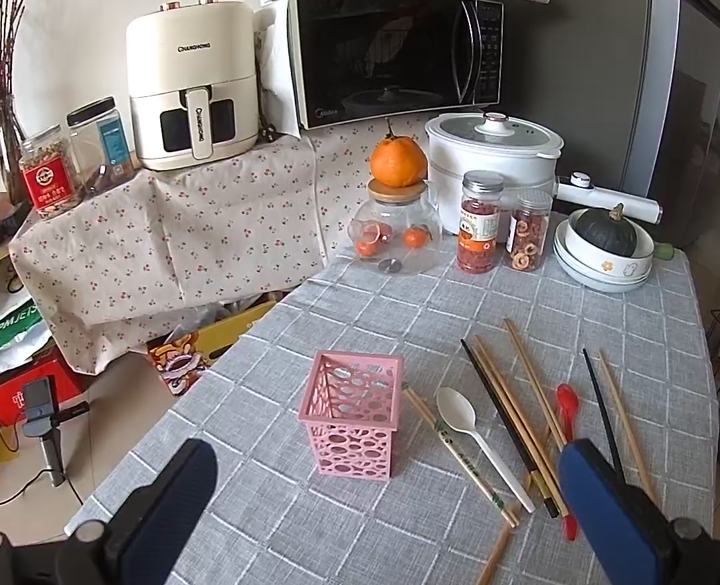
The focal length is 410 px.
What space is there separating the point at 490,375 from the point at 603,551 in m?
0.39

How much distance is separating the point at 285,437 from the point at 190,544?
150 mm

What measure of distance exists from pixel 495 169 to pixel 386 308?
0.866 feet

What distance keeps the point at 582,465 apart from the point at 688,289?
68.4cm

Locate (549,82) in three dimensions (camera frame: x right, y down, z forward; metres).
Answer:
(0.444, -0.521, 0.818)

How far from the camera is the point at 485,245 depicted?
1.870ft

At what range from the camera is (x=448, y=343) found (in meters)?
0.49

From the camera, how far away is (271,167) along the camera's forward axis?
0.70m

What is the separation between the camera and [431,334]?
505 mm

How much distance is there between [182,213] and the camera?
66.7 centimetres

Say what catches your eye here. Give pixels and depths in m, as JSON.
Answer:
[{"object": "white spoon", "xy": [475, 435], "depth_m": 0.371}, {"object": "red spoon", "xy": [566, 408], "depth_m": 0.388}, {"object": "cloth-covered shelf", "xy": [159, 229], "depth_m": 0.652}, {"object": "white cooker", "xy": [495, 156], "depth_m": 0.555}, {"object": "pink perforated holder", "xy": [353, 423], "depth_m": 0.299}, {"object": "grey checked tablecloth", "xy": [339, 574], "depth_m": 0.282}]

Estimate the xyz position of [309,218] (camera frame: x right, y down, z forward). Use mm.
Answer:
(-99, -146, 791)

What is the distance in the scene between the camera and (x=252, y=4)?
2.304 feet

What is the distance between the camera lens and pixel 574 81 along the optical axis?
29.81 inches

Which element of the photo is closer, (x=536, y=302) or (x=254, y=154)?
(x=536, y=302)

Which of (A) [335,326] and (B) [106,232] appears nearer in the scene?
(A) [335,326]

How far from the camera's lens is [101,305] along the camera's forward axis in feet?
2.12

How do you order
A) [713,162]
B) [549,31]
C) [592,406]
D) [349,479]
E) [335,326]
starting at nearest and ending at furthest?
[349,479], [592,406], [335,326], [549,31], [713,162]
